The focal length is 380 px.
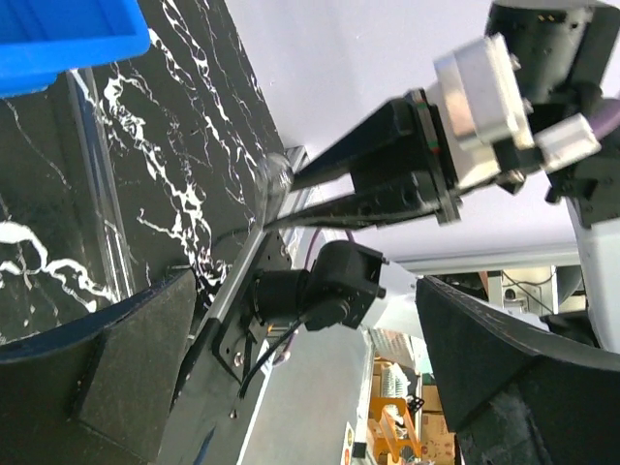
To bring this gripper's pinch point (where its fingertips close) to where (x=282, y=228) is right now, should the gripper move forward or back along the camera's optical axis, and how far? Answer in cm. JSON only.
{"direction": "forward", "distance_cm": 11.5}

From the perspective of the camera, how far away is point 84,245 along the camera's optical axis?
261 mm

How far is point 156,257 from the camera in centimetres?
32.2

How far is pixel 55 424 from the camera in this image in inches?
2.61

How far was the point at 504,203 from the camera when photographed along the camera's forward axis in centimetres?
65.3

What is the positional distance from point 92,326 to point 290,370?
0.467m

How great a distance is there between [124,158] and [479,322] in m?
0.293

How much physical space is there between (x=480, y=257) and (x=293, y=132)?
429mm

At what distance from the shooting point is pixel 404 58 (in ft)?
1.777

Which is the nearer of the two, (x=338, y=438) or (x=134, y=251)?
(x=134, y=251)

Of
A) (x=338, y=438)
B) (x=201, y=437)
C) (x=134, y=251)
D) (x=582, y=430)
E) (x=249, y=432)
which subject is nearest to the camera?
(x=582, y=430)

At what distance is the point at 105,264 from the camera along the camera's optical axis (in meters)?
0.275

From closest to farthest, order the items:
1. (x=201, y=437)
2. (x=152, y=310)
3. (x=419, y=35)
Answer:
(x=152, y=310)
(x=201, y=437)
(x=419, y=35)

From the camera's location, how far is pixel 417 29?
51.3 centimetres

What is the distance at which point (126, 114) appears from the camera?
308 mm

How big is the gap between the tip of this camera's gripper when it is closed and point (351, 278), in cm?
23.4

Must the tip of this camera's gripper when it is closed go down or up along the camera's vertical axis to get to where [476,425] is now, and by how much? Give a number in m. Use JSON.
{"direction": "down", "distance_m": 0.030}

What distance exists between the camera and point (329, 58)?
56.3 cm

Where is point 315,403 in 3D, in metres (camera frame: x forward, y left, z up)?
(0.590, -0.006, -0.263)

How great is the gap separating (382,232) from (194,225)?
461 mm

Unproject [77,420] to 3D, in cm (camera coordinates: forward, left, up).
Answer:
(7.2, 4.5, -3.6)

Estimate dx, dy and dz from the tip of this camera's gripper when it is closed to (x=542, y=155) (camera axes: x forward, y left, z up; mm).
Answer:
(12, -102, 54)

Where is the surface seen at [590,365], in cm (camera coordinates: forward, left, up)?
(6.4, -4.8, -2.2)

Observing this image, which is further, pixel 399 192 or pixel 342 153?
pixel 342 153

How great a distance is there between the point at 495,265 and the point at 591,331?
32.8cm

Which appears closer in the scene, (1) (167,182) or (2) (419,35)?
(1) (167,182)

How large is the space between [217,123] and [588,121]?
1.137ft
